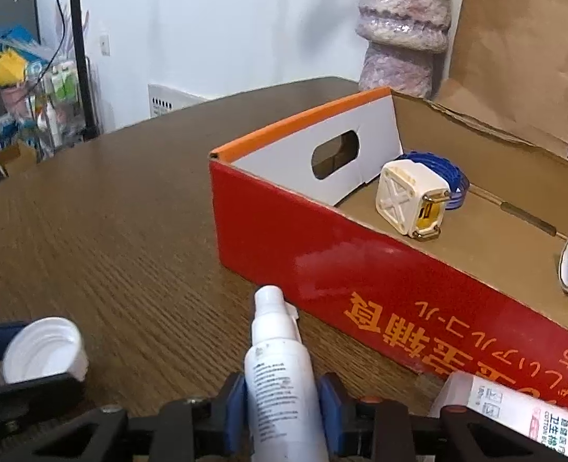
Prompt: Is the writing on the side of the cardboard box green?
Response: No, it's yellow-orange.

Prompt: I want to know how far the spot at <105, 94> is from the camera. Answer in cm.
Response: 150.6

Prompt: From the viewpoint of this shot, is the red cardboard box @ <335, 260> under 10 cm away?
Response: No

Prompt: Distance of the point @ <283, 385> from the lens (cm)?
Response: 12.2

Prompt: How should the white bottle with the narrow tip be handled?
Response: Hold it gently by the body and keep it upright, without squeezing it hard.

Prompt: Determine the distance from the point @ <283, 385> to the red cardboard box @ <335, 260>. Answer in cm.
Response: 6.3

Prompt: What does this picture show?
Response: A black gripper is around a white bottle with a narrow tip on a dark wooden table, beside an open cardboard box and a few other small items.

